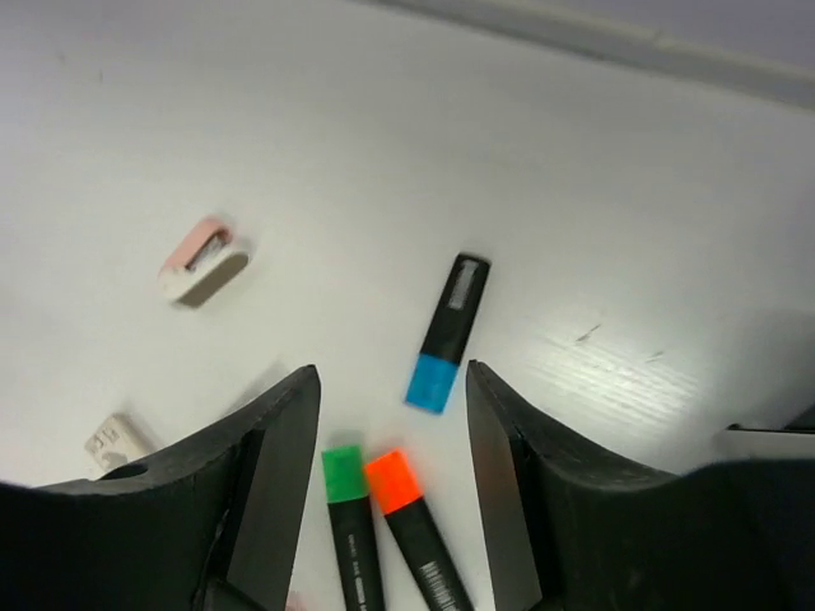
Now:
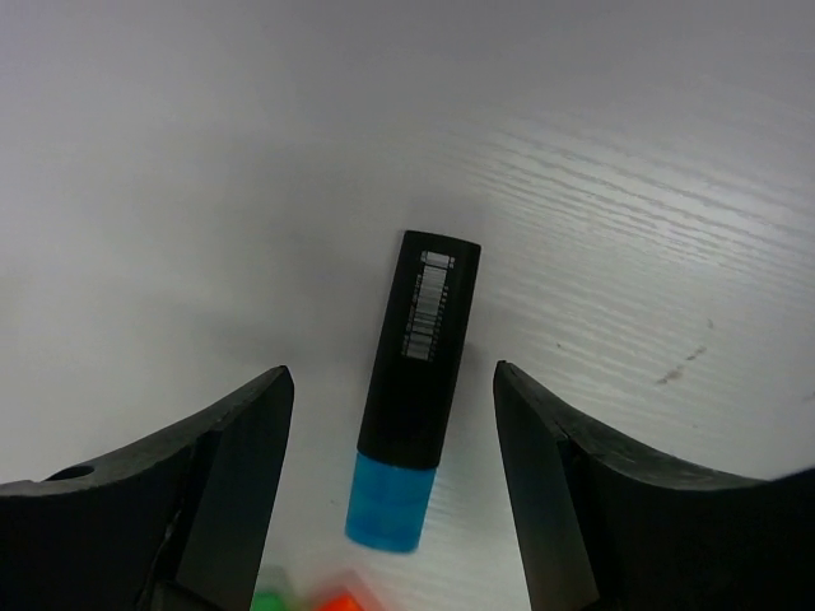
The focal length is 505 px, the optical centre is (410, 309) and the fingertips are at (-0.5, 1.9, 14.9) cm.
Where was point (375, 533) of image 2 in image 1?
[422, 401]
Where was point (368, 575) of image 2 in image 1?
[415, 432]
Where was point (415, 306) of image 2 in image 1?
[456, 285]
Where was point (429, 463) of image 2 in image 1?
[456, 361]
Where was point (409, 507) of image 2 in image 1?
[443, 385]
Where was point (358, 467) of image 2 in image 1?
[419, 363]
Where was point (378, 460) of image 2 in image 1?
[430, 356]
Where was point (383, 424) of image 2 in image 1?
[435, 338]
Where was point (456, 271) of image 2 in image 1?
[478, 271]
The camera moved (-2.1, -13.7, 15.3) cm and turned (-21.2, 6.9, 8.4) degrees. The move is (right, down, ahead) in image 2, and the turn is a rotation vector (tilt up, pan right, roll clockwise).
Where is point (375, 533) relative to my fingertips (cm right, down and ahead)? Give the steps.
Match in image 1: (422, 401)
Lens distortion: small
With the camera's turn undone = (422, 401) rotated by (21.2, -6.9, -8.4) degrees = (360, 214)
Parallax in y = 214 - 533 = -319 px
Pixels from centre = 214 - 309 = -95 px
Depth = (focal length * move down - pixels from centre * move ahead) / parallax = (505 * (-13.7) - (-95) * 15.3) / (-319) = (-6918.5 - (-1453.5)) / (-319) = -5465 / (-319) = 17.1 cm
Right of the camera = (x - centre x) * depth / focal length = (375 - 410) * 17.1 / 505 = -1.2 cm
Down from the camera = (y - centre y) * depth / focal length = (533 - 309) * 17.1 / 505 = 7.6 cm
Offset = (right, down, depth) - fingertips = (-1.2, 7.6, 17.1) - (-0.5, 1.9, 14.9) = (-0.7, 5.7, 2.2) cm
Between the fingers? no
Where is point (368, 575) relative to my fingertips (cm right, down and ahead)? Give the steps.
Match in image 1: (415, 432)
Lens distortion: small
With the camera's turn undone = (415, 432) rotated by (21.2, -6.9, -8.4) degrees = (358, 245)
Parallax in y = 245 - 575 = -330 px
Pixels from centre = 245 - 309 = -64 px
Depth = (focal length * move down - pixels from centre * move ahead) / parallax = (505 * (-13.7) - (-64) * 15.3) / (-330) = (-6918.5 - (-979.2)) / (-330) = -5939.3 / (-330) = 18.0 cm
Right of the camera = (x - centre x) * depth / focal length = (368 - 410) * 18.0 / 505 = -1.5 cm
Down from the camera = (y - centre y) * depth / focal length = (575 - 309) * 18.0 / 505 = 9.5 cm
Offset = (right, down, depth) - fingertips = (-1.5, 9.5, 18.0) - (-0.5, 1.9, 14.9) = (-1.0, 7.6, 3.1) cm
Between the fingers? no
